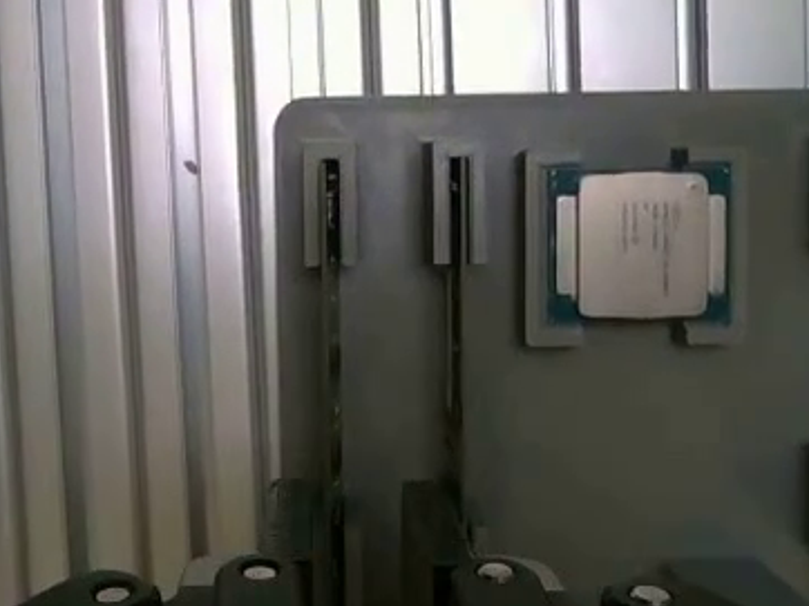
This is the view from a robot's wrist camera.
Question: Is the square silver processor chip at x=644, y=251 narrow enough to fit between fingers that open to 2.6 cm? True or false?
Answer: False

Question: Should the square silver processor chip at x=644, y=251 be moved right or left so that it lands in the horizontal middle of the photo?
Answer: left

